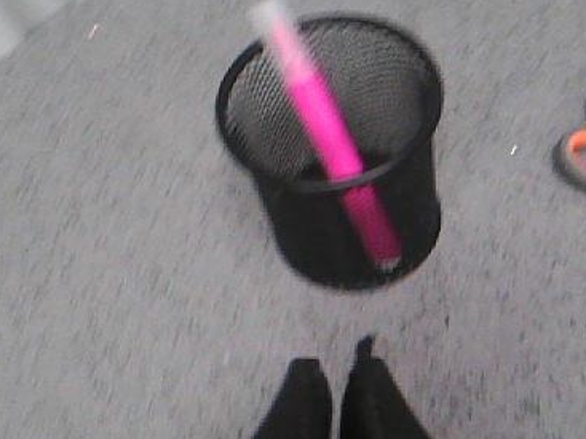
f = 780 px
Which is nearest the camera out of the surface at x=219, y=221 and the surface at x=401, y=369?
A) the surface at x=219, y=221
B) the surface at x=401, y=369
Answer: B)
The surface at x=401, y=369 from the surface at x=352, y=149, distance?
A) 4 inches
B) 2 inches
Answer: A)
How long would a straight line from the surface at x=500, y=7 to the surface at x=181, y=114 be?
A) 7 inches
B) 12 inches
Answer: A)
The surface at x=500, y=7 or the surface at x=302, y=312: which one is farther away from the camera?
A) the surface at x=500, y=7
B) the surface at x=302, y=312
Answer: A)
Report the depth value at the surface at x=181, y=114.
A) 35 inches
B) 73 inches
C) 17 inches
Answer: C)
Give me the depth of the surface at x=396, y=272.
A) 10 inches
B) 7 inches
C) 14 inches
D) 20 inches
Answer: C)
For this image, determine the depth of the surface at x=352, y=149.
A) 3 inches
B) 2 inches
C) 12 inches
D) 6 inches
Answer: C)
